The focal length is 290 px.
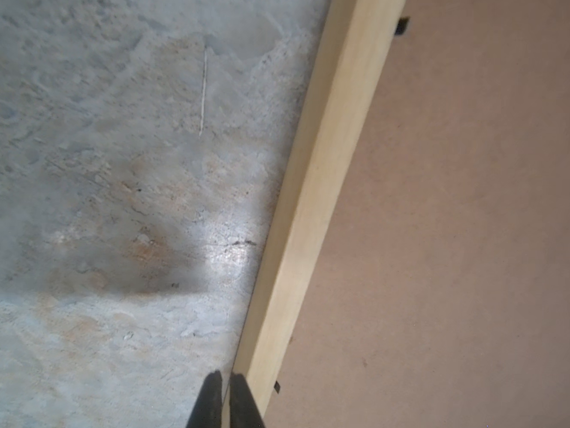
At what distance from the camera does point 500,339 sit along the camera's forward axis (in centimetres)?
21.5

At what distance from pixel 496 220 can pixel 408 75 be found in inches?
3.58

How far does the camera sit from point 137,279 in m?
0.100

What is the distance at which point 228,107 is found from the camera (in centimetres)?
9.3

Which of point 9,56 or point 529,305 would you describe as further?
point 529,305

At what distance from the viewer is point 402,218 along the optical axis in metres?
0.138

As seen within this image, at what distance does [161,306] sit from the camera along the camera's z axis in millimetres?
108

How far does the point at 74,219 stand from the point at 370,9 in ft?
0.355

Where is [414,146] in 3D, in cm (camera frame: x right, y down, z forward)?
(4.8, -2.4, 12.5)

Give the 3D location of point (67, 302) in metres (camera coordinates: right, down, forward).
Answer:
(-0.080, 0.030, 0.091)

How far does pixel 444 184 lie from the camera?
0.139m

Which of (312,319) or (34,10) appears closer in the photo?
(34,10)

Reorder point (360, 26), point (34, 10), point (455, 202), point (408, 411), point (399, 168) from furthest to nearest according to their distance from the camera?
point (408, 411)
point (455, 202)
point (399, 168)
point (360, 26)
point (34, 10)

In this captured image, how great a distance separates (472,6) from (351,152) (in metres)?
0.059

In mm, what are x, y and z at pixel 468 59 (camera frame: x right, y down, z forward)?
(63, -51, 118)

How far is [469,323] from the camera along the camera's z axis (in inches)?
7.62

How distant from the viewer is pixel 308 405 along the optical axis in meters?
0.163

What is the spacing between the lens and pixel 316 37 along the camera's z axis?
9.7 cm

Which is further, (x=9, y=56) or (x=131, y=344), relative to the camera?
(x=131, y=344)

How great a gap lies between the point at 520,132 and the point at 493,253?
0.196ft

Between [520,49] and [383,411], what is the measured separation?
18.7 centimetres

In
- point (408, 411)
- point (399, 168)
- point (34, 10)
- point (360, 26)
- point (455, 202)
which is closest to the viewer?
point (34, 10)

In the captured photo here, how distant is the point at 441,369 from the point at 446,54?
17.2cm
